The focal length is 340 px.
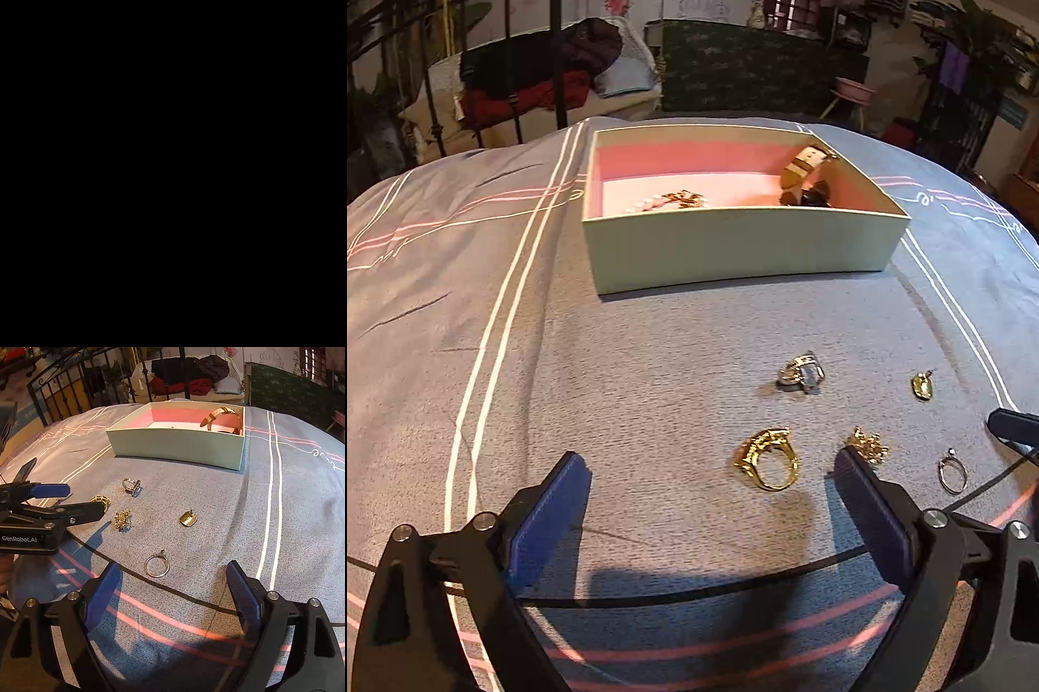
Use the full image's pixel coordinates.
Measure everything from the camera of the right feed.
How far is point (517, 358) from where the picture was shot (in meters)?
0.162

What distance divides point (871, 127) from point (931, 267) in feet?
10.018

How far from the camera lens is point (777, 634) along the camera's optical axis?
80mm

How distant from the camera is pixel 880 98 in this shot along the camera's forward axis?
2.038 m

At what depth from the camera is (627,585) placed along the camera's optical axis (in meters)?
0.092

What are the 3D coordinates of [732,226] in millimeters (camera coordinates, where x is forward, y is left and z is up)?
(163, -20, 61)

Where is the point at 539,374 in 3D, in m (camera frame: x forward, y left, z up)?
(0.151, 0.075, -0.013)

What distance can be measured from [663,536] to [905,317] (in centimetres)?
18.8

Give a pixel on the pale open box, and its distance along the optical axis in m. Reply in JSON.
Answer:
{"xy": [743, 246], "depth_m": 0.175}

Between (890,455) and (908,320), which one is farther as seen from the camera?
(908,320)

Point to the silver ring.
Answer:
(800,373)

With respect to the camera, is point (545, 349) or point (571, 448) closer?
point (571, 448)

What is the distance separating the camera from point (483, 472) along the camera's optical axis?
11.8 centimetres

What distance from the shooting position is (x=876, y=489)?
0.254 feet

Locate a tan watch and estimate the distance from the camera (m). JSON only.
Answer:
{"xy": [806, 165], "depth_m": 0.209}

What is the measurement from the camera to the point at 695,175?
0.909 ft

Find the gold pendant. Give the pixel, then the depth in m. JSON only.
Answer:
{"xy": [923, 384], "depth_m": 0.150}

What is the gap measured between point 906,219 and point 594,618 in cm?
26.3

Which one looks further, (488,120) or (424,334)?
(488,120)

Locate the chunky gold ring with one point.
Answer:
(765, 459)

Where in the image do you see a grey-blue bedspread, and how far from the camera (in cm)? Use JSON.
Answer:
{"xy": [655, 340], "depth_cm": 16.2}

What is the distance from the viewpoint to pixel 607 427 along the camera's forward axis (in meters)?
0.133

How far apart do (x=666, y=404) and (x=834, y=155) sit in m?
0.220
